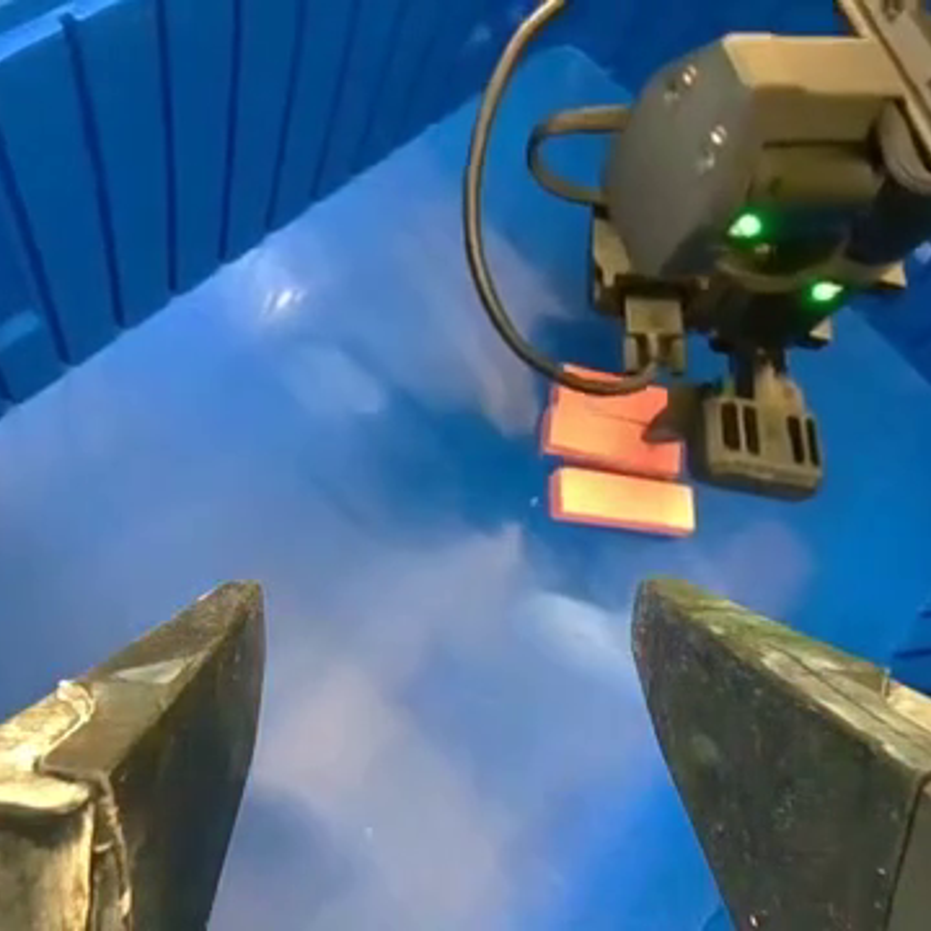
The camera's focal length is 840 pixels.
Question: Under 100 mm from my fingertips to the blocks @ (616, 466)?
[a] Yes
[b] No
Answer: b

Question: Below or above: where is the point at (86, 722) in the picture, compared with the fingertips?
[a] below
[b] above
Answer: a

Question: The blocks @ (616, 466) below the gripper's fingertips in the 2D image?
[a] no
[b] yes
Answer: a

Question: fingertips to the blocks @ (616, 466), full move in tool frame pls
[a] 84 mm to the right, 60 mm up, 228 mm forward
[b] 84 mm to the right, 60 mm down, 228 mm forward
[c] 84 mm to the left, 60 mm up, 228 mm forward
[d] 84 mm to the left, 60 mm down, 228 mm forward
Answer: b

